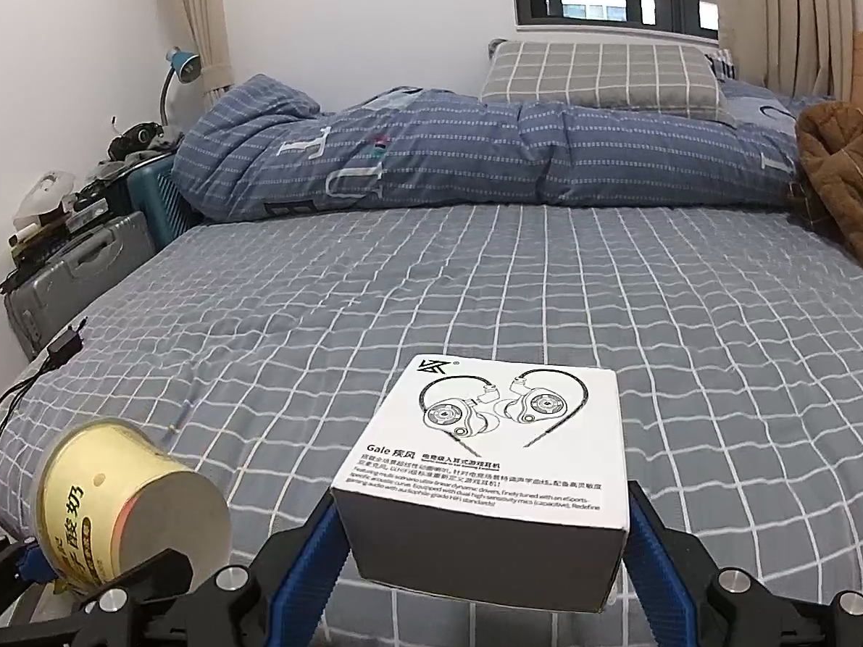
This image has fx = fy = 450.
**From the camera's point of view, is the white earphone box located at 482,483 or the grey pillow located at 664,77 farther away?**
The grey pillow is further away.

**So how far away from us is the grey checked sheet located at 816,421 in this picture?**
I'd estimate 32.2 centimeters.

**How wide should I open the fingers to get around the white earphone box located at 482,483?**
Probably around 6.9 centimeters.

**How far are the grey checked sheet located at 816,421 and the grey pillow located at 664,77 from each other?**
The distance is about 92.0 centimeters.

